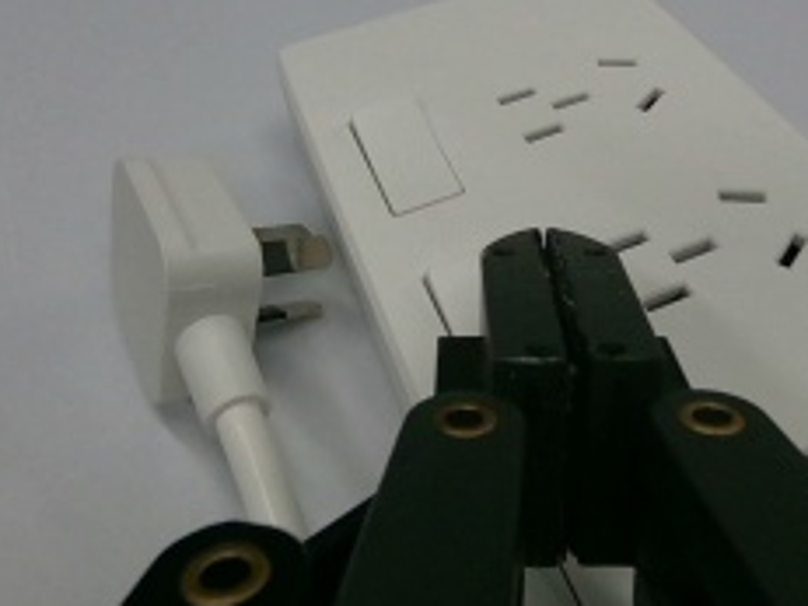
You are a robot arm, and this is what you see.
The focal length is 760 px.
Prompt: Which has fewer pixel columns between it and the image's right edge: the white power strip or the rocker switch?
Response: the white power strip

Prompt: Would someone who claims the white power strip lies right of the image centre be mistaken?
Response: no

